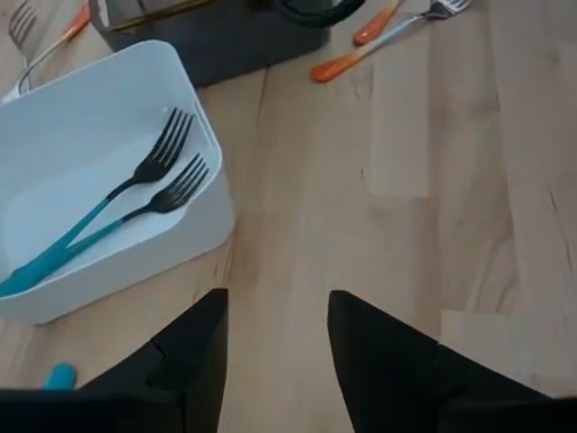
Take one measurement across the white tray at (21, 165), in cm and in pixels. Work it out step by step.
Actual size ~ 15.2 cm
Edge pixels: (15, 100), (101, 296)
Size in pixels = sqrt((101 - 15)**2 + (296 - 100)**2) = 214 px
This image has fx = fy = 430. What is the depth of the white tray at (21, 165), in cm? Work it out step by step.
Distance = focal length * actual size / size in pixels = 430 * 15.2 / 214 = 30.5 cm
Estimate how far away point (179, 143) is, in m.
0.34
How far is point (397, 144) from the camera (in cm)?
31.8
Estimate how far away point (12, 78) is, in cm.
43.2
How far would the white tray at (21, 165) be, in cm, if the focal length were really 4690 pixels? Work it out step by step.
Distance = focal length * actual size / size in pixels = 4690 * 15.2 / 214 = 333.1 cm
